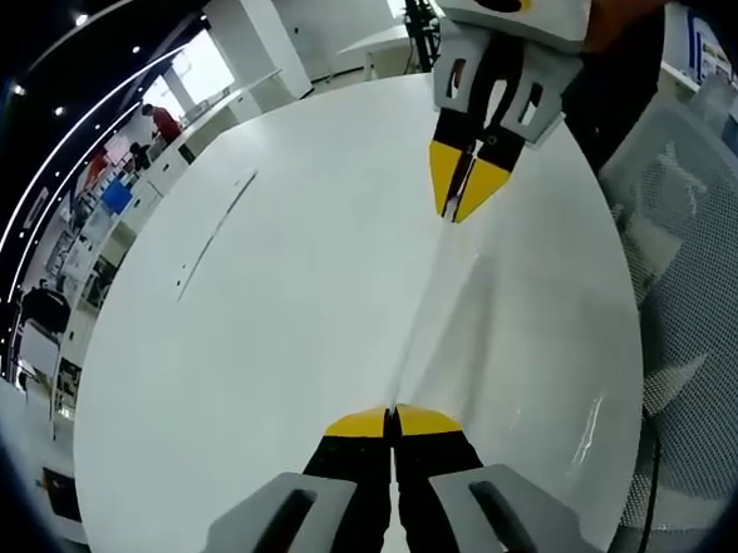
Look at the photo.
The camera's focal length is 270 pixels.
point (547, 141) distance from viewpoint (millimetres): 283
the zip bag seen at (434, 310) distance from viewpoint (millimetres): 213
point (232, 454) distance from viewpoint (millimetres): 192
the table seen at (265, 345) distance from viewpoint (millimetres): 247
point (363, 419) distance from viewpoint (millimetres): 90
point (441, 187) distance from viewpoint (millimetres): 155
